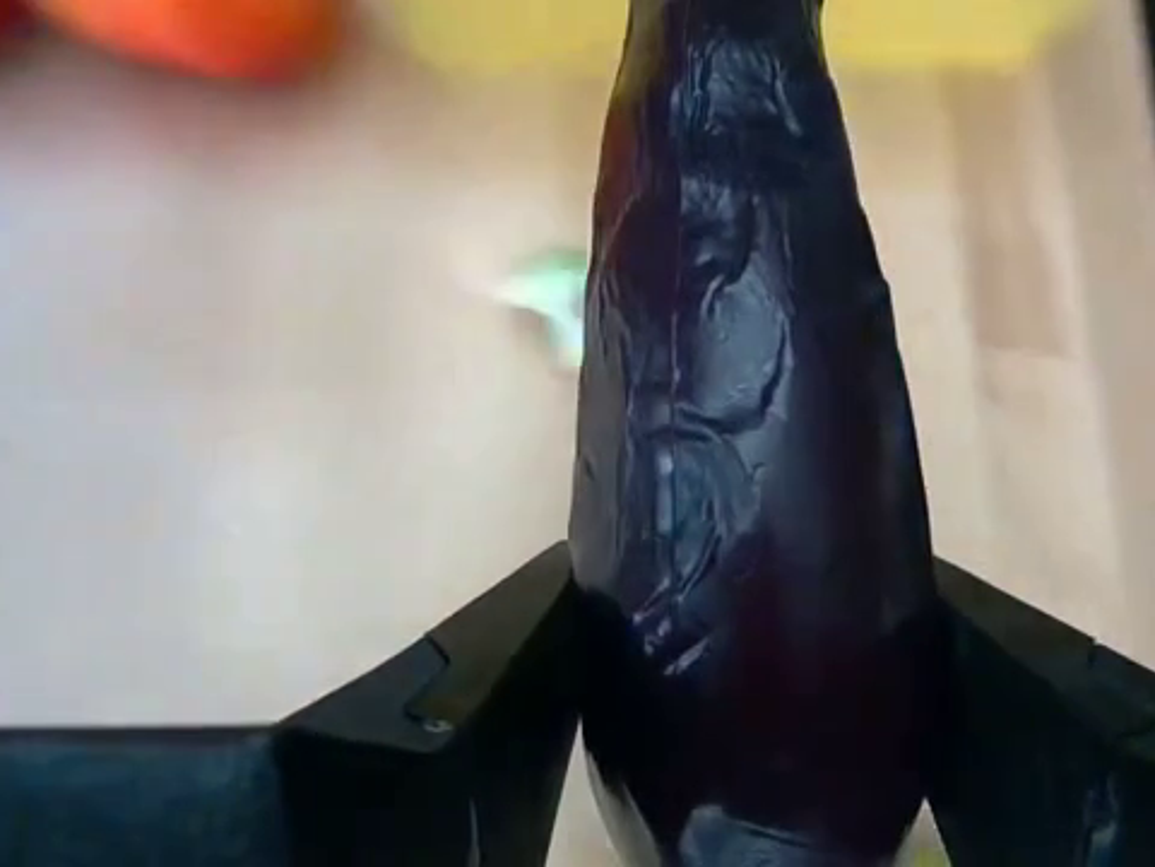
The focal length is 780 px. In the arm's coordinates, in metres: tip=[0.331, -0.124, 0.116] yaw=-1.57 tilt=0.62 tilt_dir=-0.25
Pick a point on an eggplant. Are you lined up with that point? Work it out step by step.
Eggplant: pixel (747, 526)
Where the gripper would land, going straight down: (743, 577)
Offset right in the picture: about -0.008 m
Offset up in the picture: about 0.002 m
Picture right, in the arm's axes = (cos(yaw), sin(yaw)) = (cos(-1.57), sin(-1.57)) = (0.001, -1.000)
Picture up, in the arm's axes = (-sin(yaw), cos(yaw)) = (1.000, 0.001)
Move = offset right * picture right + offset up * picture up = -0.008 * (0.001, -1.000) + 0.002 * (1.000, 0.001) = (0.002, 0.008) m
Goal = tip + move = (0.331, -0.124) + (0.002, 0.008) = (0.333, -0.116) m
Distance to move = sqrt(0.002^2 + 0.008^2) = 0.008 m
Lined up (within 0.02 m)? 0.008 < 0.02, so yes
